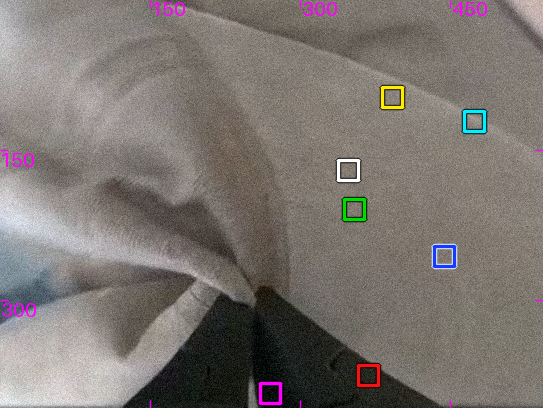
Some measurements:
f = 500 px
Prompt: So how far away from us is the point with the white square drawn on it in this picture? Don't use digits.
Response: Twenty-two centimetres

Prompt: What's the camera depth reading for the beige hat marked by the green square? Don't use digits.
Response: Twenty-two centimetres

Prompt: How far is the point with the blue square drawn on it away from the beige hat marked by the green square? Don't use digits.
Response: Four centimetres

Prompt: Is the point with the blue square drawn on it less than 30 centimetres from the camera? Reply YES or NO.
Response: YES

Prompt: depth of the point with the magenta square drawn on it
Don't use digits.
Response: Eight centimetres

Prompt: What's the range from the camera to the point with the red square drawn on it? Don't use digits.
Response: Seven centimetres

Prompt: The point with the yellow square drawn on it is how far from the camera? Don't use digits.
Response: Twenty-three centimetres

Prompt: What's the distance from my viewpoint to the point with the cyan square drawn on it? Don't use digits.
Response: Twenty-three centimetres

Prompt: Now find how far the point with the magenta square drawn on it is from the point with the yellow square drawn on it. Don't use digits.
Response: Eighteen centimetres

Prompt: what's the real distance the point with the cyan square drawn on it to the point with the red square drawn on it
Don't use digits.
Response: Nineteen centimetres

